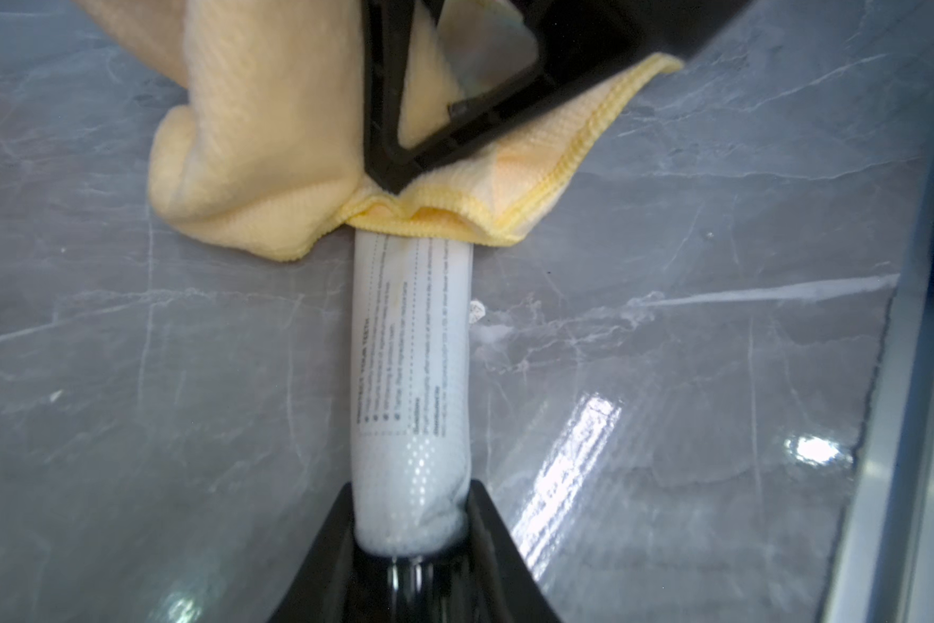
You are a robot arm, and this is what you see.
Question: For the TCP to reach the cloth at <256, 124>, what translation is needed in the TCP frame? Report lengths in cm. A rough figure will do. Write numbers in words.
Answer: left four centimetres, up eight centimetres and forward three centimetres

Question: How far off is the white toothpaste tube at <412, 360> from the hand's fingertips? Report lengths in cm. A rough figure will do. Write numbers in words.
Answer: four centimetres

